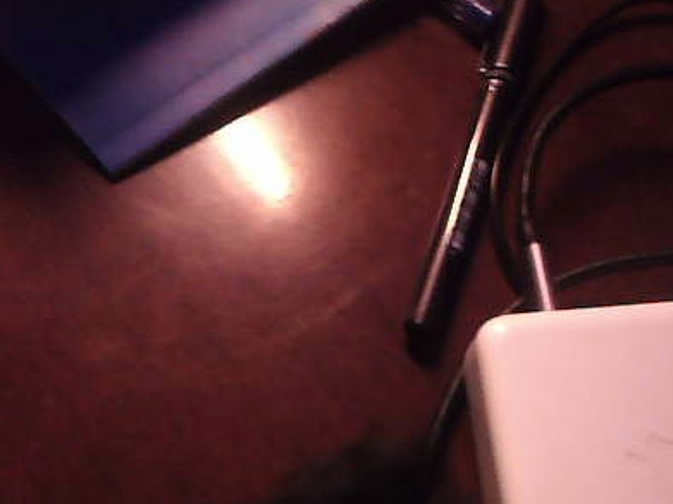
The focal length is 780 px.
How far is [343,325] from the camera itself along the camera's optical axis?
0.696 feet

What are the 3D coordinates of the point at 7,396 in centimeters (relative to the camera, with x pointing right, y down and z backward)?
(-8.0, 3.5, -20.1)

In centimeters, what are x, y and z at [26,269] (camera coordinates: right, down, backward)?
(-8.1, 0.5, -21.7)

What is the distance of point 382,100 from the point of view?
0.249 m

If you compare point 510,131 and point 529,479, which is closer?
point 529,479

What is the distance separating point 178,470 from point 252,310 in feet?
0.148

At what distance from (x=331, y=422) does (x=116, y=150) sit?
0.100 meters

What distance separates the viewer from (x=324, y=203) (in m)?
0.230

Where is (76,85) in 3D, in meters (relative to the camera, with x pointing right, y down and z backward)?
(-0.075, -0.048, -0.239)

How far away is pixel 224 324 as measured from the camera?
21.1 cm

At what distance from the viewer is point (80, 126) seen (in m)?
0.235

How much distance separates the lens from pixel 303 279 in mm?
218

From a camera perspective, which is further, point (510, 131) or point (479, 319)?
point (510, 131)

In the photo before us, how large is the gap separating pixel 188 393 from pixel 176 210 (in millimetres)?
54

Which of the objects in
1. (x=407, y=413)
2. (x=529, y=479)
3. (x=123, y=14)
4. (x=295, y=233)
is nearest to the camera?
(x=529, y=479)

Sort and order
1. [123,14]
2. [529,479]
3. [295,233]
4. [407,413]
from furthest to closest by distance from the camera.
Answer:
[123,14], [295,233], [407,413], [529,479]

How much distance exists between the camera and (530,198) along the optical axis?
218mm

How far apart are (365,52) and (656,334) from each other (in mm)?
134

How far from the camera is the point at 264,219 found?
227 mm

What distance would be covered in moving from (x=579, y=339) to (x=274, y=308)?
0.082 meters

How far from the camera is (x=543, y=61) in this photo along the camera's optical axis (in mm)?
258

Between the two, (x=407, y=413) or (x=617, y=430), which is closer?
(x=617, y=430)
